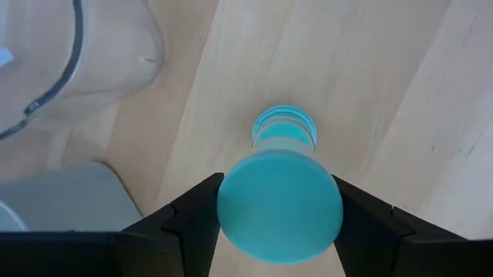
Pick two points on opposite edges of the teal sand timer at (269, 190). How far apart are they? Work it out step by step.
Physical size: about 3.9 cm
Edges: (217, 210), (325, 170)
Size in the image = sqrt((325 - 217)^2 + (210 - 170)^2) = 115 px
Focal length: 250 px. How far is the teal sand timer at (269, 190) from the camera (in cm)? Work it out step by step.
Depth = focal length * physical size / size in the image = 250 * 3.9 / 115 = 8.5 cm
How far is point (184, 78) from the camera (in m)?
0.17
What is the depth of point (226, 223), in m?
0.09
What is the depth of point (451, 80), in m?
0.16
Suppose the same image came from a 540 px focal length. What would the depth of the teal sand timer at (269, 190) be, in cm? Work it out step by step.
Depth = focal length * physical size / size in the image = 540 * 3.9 / 115 = 18.3 cm
